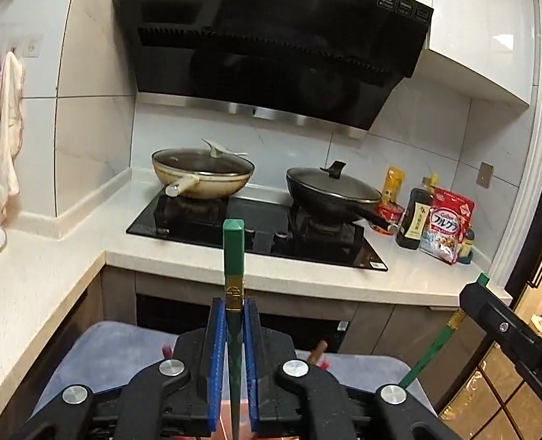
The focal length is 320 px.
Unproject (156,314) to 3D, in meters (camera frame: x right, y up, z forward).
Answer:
(-0.306, -0.260, 0.794)

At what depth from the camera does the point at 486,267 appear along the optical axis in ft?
3.414

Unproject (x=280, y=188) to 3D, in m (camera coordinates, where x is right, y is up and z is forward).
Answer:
(0.039, 0.131, 1.298)

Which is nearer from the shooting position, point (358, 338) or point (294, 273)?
point (294, 273)

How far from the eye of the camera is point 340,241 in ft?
3.323

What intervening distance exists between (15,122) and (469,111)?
172.6 centimetres

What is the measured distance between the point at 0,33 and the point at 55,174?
0.433m

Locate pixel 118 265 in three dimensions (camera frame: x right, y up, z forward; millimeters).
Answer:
(-373, -112, 709)

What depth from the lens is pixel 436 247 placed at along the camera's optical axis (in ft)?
3.551

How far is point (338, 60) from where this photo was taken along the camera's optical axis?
35.59 inches

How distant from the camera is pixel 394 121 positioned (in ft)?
4.040

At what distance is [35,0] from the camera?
45.6 centimetres

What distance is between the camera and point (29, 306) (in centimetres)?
43.9

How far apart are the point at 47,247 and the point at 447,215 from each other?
1.287 meters

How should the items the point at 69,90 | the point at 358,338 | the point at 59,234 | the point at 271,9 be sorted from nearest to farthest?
the point at 69,90
the point at 59,234
the point at 271,9
the point at 358,338

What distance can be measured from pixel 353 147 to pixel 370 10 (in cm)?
61.5

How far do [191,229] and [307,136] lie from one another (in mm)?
622

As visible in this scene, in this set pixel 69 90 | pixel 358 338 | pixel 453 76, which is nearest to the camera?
pixel 69 90

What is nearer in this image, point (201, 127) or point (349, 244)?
point (349, 244)

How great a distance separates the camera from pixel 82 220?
0.799 metres

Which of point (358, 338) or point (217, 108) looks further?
point (217, 108)

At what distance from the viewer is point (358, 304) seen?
0.823 meters

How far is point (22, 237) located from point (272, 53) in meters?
0.919
